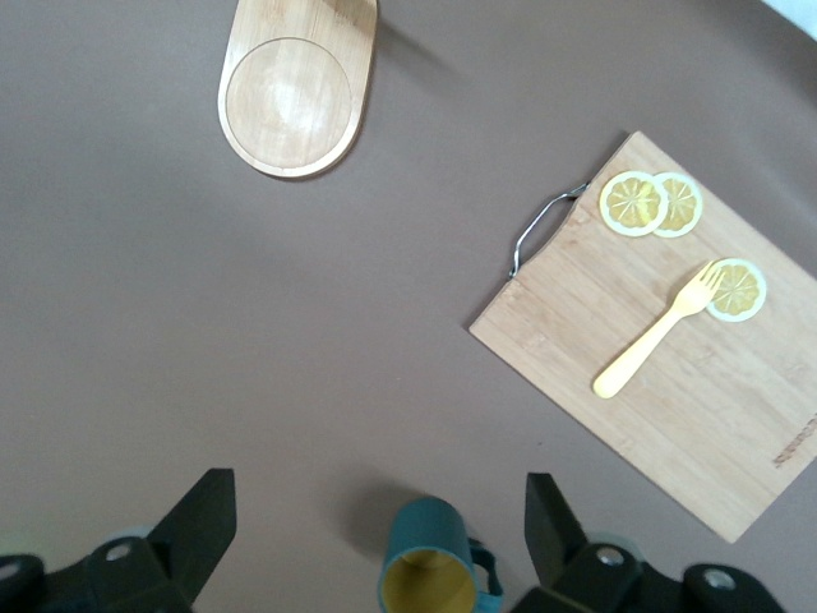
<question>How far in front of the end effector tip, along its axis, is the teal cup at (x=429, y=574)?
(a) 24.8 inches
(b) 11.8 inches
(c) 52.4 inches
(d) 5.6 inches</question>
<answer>b</answer>
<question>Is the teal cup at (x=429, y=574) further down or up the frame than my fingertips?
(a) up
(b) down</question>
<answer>b</answer>
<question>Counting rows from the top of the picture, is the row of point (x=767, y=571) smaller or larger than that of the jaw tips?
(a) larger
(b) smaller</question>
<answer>a</answer>
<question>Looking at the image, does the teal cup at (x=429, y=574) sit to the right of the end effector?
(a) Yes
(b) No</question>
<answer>a</answer>
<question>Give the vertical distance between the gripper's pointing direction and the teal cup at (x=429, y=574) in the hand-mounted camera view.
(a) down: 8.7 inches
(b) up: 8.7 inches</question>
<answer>a</answer>
